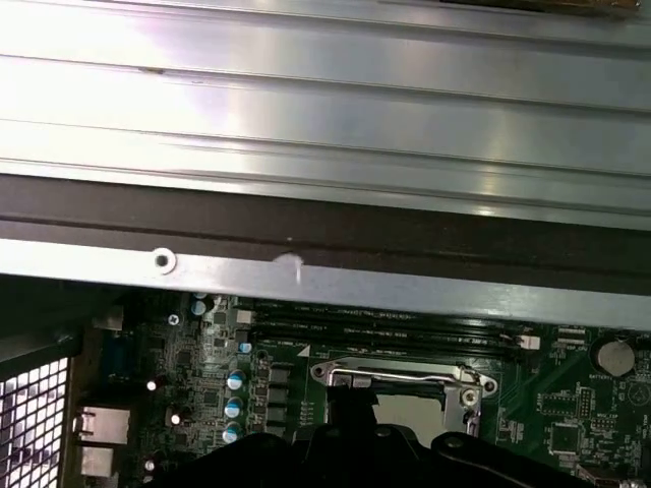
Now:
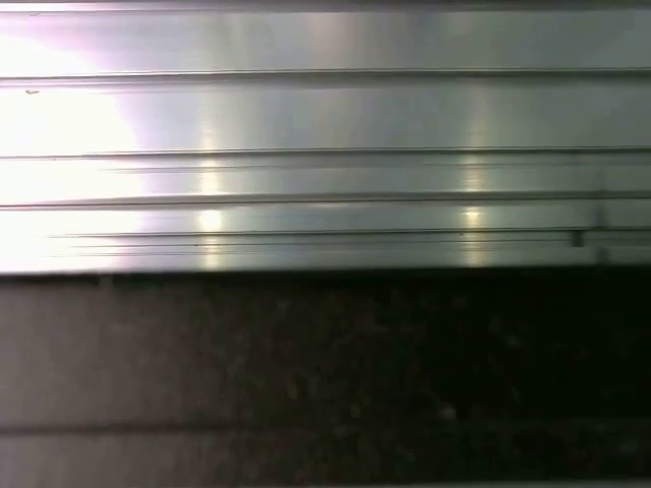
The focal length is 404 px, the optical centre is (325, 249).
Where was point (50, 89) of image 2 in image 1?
[216, 83]
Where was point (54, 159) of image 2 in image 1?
[212, 138]
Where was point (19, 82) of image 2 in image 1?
[192, 75]
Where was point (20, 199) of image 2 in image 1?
[179, 168]
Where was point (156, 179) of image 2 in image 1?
[291, 163]
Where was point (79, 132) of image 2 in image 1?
[236, 119]
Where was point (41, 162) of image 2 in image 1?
[201, 140]
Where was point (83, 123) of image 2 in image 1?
[240, 112]
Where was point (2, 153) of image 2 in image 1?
[172, 130]
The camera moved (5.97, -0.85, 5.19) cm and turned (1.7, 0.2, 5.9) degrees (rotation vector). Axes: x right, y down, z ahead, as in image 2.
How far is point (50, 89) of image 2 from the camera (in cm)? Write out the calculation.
Same point in image 1: (216, 83)
Lens distortion: small
With the camera's turn undone = (216, 83) rotated by (-1.7, -0.2, -5.9) degrees = (200, 109)
Parallax in x = 200 − 50 = 150 px
Pixels from centre = 200 − 325 = -125 px
Depth = (focal length × move right − pixels from centre × move ahead) / parallax = (404 × 5.97 − (-125) × 5.19) / 150 = (2411.88 − (-648.75)) / 150 = 3060.63 / 150 = 20.4 cm
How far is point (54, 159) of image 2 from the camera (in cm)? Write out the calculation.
Same point in image 1: (212, 138)
Lens distortion: small
With the camera's turn undone = (212, 138) rotated by (-1.7, -0.2, -5.9) degrees = (201, 163)
Parallax in x = 201 − 54 = 147 px
Pixels from centre = 201 − 325 = -124 px
Depth = (focal length × move right − pixels from centre × move ahead) / parallax = (404 × 5.97 − (-124) × 5.19) / 147 = (2411.88 − (-643.56)) / 147 = 3055.44 / 147 = 20.8 cm
